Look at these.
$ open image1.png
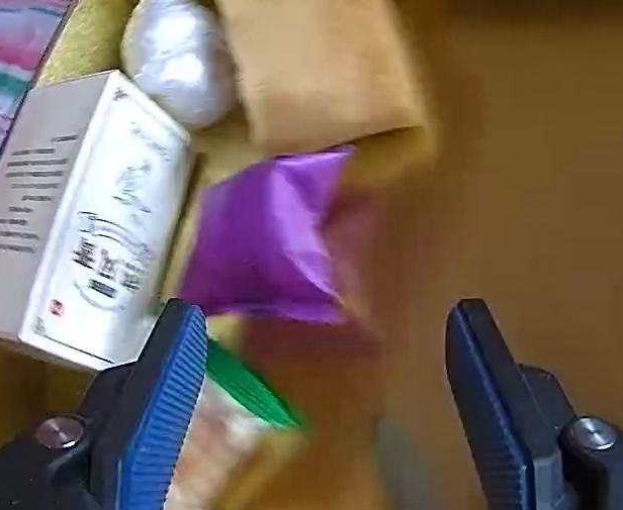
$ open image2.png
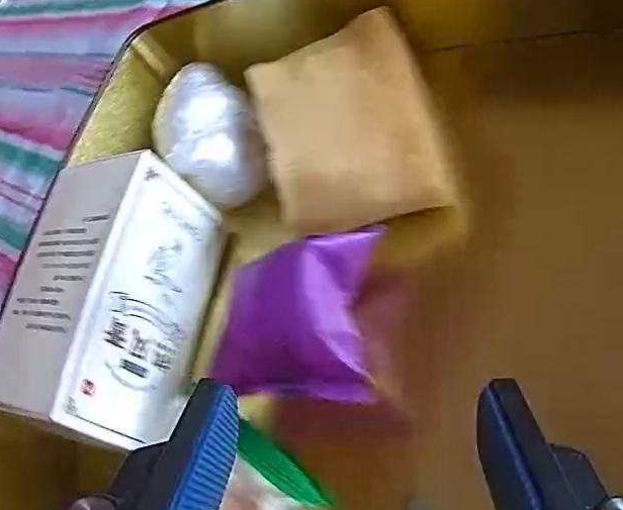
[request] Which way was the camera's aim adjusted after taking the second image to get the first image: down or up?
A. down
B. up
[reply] A
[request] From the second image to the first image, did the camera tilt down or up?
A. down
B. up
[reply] A
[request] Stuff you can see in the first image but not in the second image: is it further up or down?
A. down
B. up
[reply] A
